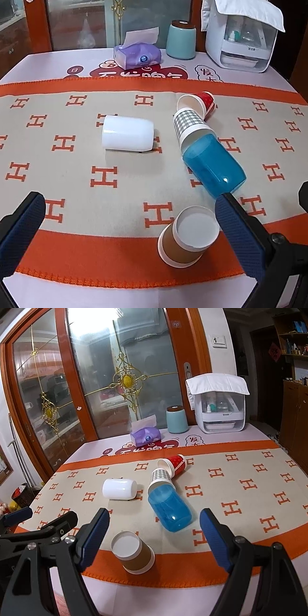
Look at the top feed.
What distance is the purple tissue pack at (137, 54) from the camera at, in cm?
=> Approx. 60.8 centimeters
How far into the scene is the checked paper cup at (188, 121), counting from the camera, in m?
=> Approx. 0.358 meters
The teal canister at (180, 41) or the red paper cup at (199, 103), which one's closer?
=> The red paper cup
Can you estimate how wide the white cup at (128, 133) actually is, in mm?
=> Approx. 63 millimeters
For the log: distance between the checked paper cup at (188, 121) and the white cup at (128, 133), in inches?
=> Approx. 4.4 inches
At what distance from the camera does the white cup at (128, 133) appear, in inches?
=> Approx. 14.0 inches
